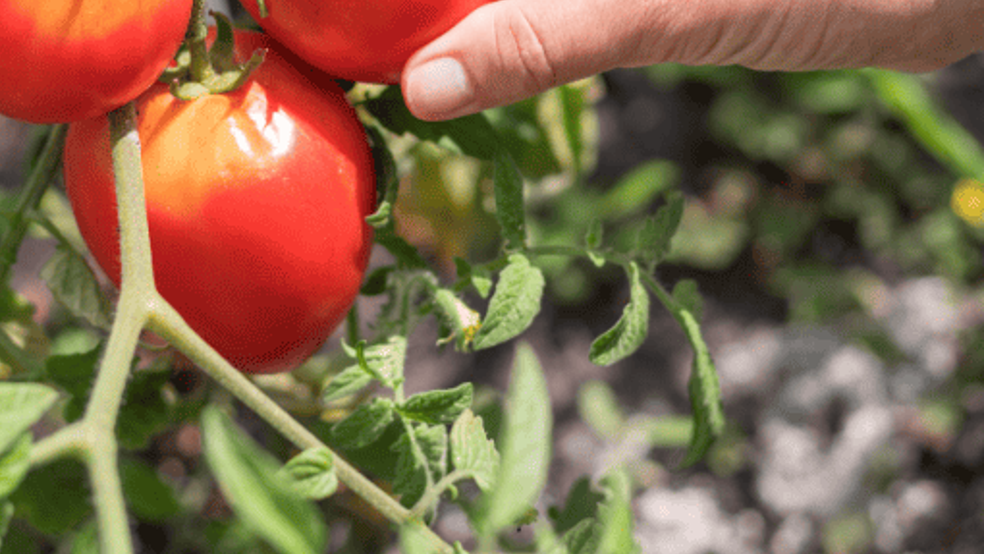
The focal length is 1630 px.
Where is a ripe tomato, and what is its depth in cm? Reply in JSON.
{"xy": [242, 207], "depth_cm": 37.3}
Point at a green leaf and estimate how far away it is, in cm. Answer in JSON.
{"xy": [699, 375], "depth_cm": 38.7}
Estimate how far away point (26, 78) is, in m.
0.341
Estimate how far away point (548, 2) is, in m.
0.403
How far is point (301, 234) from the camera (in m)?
0.378
